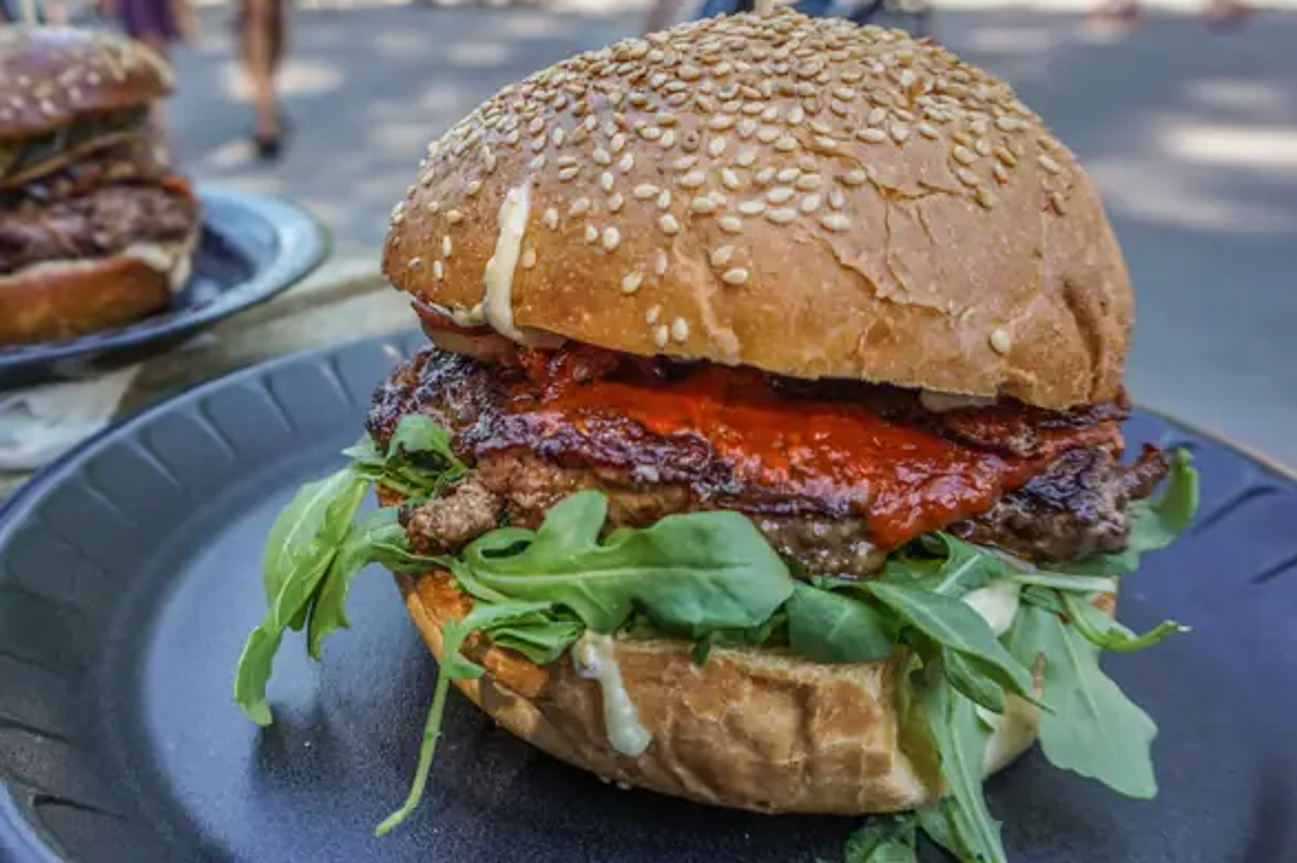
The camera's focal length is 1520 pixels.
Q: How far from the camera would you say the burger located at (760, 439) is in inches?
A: 9.2in
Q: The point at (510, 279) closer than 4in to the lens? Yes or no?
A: no
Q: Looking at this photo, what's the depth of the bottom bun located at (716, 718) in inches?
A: 8.5in
